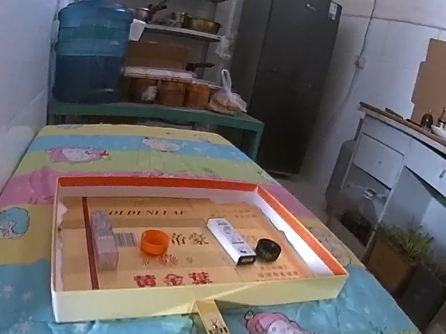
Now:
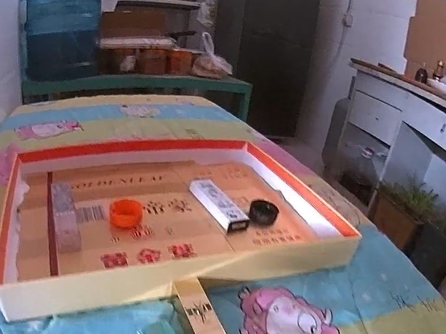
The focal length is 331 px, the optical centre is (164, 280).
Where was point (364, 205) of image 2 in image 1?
[362, 246]
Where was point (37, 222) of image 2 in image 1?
[77, 241]
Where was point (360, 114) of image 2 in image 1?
[364, 157]
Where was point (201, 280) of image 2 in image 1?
[216, 302]
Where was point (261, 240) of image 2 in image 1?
[265, 273]
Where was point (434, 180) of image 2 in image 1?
[431, 224]
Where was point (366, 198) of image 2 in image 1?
[364, 238]
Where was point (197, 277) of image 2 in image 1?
[213, 299]
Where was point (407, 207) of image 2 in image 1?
[403, 249]
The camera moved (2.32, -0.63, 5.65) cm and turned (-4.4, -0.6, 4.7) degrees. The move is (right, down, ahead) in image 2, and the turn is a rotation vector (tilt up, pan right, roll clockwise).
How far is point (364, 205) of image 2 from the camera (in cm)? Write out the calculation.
In image 1: (362, 246)
Lens distortion: too large to triangulate
Estimated depth ≈ 132.7 cm
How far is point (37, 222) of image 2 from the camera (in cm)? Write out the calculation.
In image 1: (77, 241)
Lens distortion: too large to triangulate
Estimated depth ≈ 28.4 cm
